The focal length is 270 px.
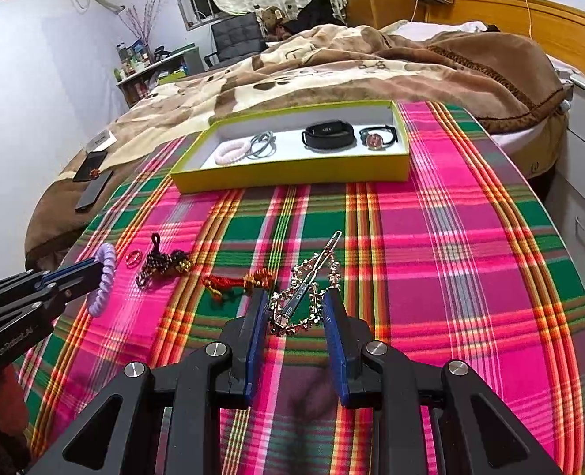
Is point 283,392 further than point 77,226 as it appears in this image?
No

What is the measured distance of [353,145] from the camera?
12.41 inches

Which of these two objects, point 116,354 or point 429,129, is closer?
point 116,354

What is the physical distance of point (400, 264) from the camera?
0.627ft

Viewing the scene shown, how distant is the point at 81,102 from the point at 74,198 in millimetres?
1626

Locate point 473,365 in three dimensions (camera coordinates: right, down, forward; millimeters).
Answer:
(110, 79, 126)

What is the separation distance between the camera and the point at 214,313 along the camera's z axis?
0.647 ft

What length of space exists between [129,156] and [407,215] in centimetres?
77.5

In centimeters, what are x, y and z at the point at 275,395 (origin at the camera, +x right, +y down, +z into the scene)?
(-1.0, 9.7, 14.6)

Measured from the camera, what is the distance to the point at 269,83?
78.9 centimetres

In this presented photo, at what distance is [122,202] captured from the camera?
0.36m

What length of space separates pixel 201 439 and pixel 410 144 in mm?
343

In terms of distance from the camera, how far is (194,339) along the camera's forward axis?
0.18 m

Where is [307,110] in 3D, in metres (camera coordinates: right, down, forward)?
(0.021, -0.186, 0.367)

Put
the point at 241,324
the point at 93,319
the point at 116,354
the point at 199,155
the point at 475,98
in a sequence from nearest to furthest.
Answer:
the point at 241,324
the point at 116,354
the point at 93,319
the point at 199,155
the point at 475,98

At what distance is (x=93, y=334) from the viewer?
0.20 m

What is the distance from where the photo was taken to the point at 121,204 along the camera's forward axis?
1.174 ft

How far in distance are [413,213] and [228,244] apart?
169 mm

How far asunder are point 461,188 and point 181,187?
32.4 centimetres

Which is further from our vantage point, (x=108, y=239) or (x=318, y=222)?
(x=108, y=239)

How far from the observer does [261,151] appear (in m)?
0.34

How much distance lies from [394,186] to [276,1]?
2649mm

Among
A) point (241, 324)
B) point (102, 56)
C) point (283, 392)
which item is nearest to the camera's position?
point (241, 324)
